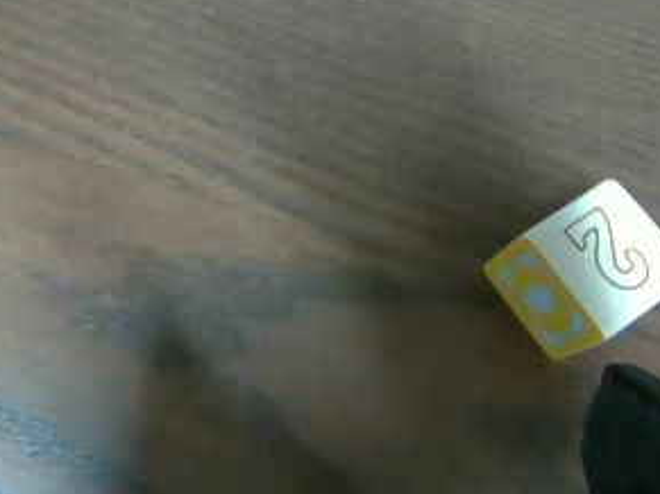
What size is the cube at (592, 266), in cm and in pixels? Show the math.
Actual size ≈ 4.0 cm
Endpoints: (520, 321), (653, 222)
Size in the image = √((653 − 520)² + (321 − 222)²) = 166 px
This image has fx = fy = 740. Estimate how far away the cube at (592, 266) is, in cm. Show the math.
Depth = focal length × actual size ÷ size in the image = 740 × 4.0 ÷ 166 = 17.8 cm
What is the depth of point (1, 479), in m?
0.17
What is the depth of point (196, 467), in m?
0.18
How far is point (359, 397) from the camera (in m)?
0.19
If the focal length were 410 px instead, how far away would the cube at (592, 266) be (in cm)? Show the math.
Depth = focal length × actual size ÷ size in the image = 410 × 4.0 ÷ 166 = 9.9 cm
